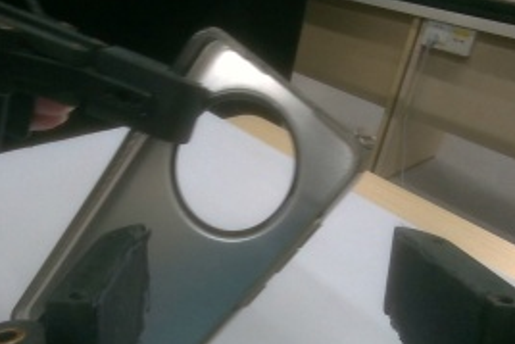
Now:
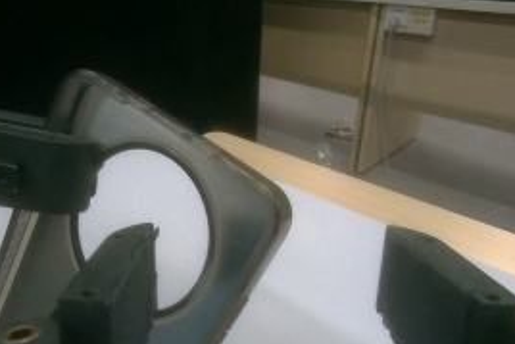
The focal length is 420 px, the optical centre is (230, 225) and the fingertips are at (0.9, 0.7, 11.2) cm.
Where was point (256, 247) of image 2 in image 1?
[332, 187]
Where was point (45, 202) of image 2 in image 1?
[161, 128]
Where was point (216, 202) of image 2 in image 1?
[305, 147]
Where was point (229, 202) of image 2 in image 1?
[316, 149]
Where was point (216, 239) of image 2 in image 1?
[299, 176]
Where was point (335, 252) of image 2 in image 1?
[358, 240]
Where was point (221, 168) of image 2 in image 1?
[316, 121]
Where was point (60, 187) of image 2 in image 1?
[175, 119]
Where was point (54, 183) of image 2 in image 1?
[172, 114]
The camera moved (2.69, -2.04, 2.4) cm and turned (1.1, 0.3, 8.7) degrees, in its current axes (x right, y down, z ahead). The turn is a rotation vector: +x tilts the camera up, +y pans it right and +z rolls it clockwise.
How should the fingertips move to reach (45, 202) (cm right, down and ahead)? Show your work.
Match in image 1: (161, 128)
Lens distortion: small
With the camera's turn undone = (161, 128) rotated by (-1.1, -0.3, -8.7) degrees = (146, 148)
Parallax in x = 146 - 45 = 101 px
Pixels from centre = 146 - 230 = -84 px
Depth = (focal length * move right - pixels from centre * move ahead) / parallax = (420 * 2.69 - (-84) * 2.4) / 101 = (1129.8 - (-201.6)) / 101 = 1331.4 / 101 = 13.2 cm
Right of the camera = (x - centre x) * depth / focal length = (45 - 230) * 13.2 / 420 = -5.8 cm
Down from the camera = (y - centre y) * depth / focal length = (202 - 225) * 13.2 / 420 = -0.7 cm
Offset = (right, down, depth) - fingertips = (-5.8, -0.7, 13.2) - (0.9, 0.7, 11.2) = (-6.7, -1.4, 2.0) cm
Would the fingertips close on that exact spot? no
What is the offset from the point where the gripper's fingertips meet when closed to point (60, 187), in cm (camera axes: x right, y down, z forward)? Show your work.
Match in image 1: (175, 119)
Lens distortion: small
With the camera's turn undone = (175, 119) rotated by (-1.1, -0.3, -8.7) degrees = (158, 137)
Parallax in x = 158 - 60 = 98 px
Pixels from centre = 158 - 230 = -72 px
Depth = (focal length * move right - pixels from centre * move ahead) / parallax = (420 * 2.69 - (-72) * 2.4) / 98 = (1129.8 - (-172.8)) / 98 = 1302.6 / 98 = 13.3 cm
Right of the camera = (x - centre x) * depth / focal length = (60 - 230) * 13.3 / 420 = -5.4 cm
Down from the camera = (y - centre y) * depth / focal length = (187 - 225) * 13.3 / 420 = -1.2 cm
Offset = (right, down, depth) - fingertips = (-5.4, -1.2, 13.3) - (0.9, 0.7, 11.2) = (-6.3, -1.9, 2.1) cm
Would the fingertips close on that exact spot? no
